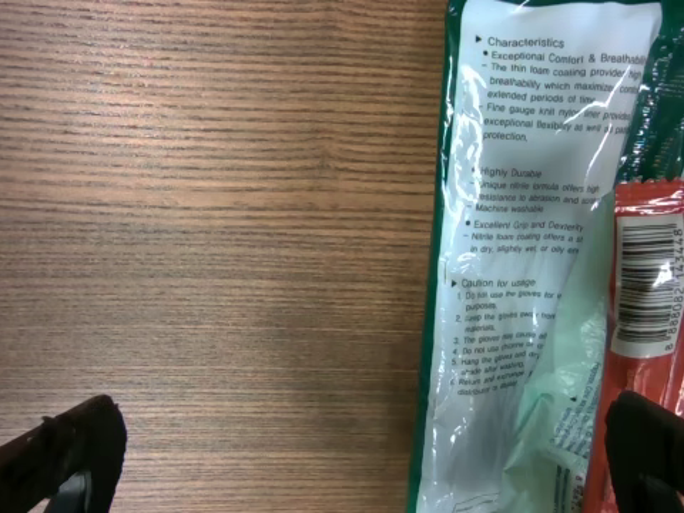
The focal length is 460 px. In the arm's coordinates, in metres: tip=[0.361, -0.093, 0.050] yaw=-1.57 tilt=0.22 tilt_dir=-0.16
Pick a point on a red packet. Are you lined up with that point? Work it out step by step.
Red packet: at (664, 285)
Going straight down, the gripper lands at: (356, 315)
Gap right in the image: about 0.066 m
Gap up in the image: about 0.026 m
Image right, in the arm's axes = (cos(yaw), sin(yaw)) = (cos(-1.57), sin(-1.57)) = (0.001, -1.000)
Image up, in the arm's axes = (-sin(yaw), cos(yaw)) = (1.000, 0.001)
Move = gap right * image right + gap up * image up = 0.066 * (0.001, -1.000) + 0.026 * (1.000, 0.001) = (0.026, -0.066) m
Target = tip + move = (0.361, -0.093) + (0.026, -0.066) = (0.387, -0.159) m
Distance to move = sqrt(0.026^2 + (-0.066)^2) = 0.071 m
Lined up (within 0.02 m)? 0.071 >= 0.02, so no
